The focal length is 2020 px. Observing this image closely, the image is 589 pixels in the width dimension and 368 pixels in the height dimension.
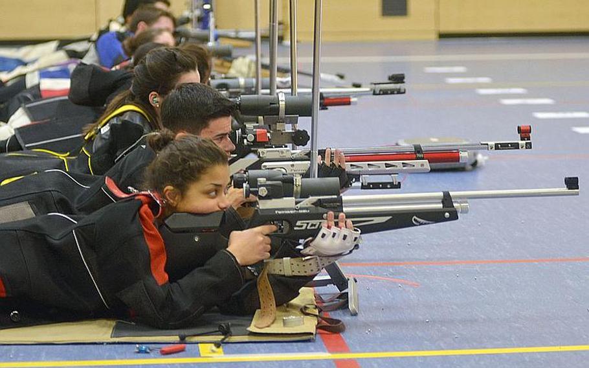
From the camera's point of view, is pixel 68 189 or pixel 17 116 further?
pixel 17 116

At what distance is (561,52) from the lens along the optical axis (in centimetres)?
2755

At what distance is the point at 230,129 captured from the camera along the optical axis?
801cm

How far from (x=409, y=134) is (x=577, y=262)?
6.83 metres

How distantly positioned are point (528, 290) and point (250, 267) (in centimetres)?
145

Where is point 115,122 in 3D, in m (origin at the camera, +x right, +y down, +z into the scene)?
(-0.75, -0.26, 8.48)

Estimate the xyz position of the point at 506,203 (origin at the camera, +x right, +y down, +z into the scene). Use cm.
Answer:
(115, 10, 1092)

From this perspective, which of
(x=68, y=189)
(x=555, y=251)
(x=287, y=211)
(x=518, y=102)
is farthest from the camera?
(x=518, y=102)

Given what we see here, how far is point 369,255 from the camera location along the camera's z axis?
8.91m

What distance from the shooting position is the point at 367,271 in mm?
8344

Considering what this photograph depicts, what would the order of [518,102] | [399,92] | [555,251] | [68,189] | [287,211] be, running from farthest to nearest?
[518,102]
[399,92]
[555,251]
[68,189]
[287,211]

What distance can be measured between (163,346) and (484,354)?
1.01 metres

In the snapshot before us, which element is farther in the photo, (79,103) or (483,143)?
(79,103)

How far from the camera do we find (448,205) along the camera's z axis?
6.56 metres

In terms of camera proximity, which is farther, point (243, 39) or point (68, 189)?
point (243, 39)

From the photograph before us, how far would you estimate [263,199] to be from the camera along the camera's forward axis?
20.6 feet

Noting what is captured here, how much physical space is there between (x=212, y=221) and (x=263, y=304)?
1.15 ft

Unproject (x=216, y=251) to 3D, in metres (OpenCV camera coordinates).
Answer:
(-0.26, 0.22, 6.67)

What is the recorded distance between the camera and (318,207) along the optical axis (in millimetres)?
6273

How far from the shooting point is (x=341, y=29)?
3167cm

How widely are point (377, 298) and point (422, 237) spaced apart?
202cm

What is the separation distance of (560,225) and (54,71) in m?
7.27

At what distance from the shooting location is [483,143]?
8.24m
